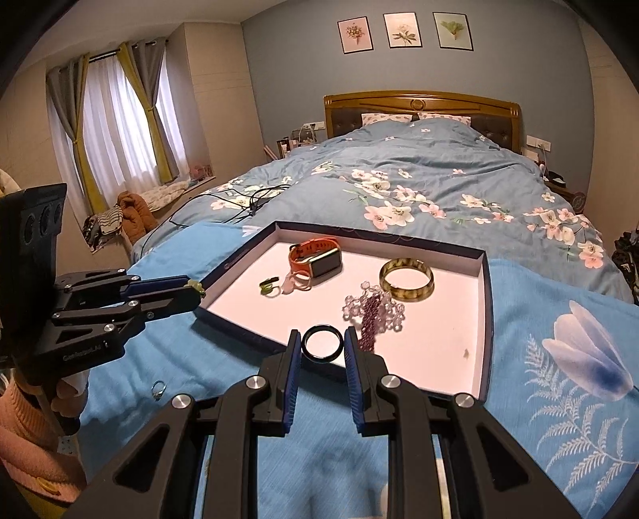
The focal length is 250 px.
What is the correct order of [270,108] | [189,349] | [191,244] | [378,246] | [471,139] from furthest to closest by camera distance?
[270,108]
[471,139]
[191,244]
[378,246]
[189,349]

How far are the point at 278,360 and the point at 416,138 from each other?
1593 mm

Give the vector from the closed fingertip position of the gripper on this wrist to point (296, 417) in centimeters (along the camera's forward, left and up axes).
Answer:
(3.4, 2.0, -7.0)

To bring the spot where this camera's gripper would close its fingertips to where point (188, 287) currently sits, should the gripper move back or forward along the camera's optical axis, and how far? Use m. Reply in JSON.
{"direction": "forward", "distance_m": 0.023}

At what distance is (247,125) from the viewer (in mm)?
2370

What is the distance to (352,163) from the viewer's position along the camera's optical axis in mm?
863

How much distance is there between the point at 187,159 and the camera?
2.25 meters

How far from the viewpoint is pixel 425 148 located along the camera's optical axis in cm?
108.6

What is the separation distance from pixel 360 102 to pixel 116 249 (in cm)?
247.7

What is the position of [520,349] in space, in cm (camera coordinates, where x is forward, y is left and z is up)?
(16.4, -18.5, -6.8)

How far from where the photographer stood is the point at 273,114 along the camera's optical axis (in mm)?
2359

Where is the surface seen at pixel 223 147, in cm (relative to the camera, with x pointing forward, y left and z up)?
(221.7, 104.3, 137.6)

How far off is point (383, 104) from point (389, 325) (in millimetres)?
2210

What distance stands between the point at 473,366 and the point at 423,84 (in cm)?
229.8

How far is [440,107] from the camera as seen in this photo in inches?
58.76

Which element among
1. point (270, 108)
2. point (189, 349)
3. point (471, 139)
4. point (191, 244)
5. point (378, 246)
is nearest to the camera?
point (189, 349)

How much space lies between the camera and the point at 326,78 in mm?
1833

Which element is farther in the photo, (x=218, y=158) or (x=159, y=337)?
(x=218, y=158)

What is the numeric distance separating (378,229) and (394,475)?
0.51m

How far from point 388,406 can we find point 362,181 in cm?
75.3

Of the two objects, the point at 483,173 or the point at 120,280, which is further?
the point at 483,173

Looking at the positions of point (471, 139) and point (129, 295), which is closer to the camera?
point (129, 295)

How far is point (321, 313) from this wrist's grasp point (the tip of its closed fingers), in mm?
116

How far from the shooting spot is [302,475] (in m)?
0.13

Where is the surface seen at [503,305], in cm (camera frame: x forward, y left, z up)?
(20.7, -19.3, -3.0)

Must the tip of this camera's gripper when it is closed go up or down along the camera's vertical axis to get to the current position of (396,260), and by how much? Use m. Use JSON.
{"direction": "up", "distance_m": 0.056}

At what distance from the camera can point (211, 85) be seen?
1.76 meters
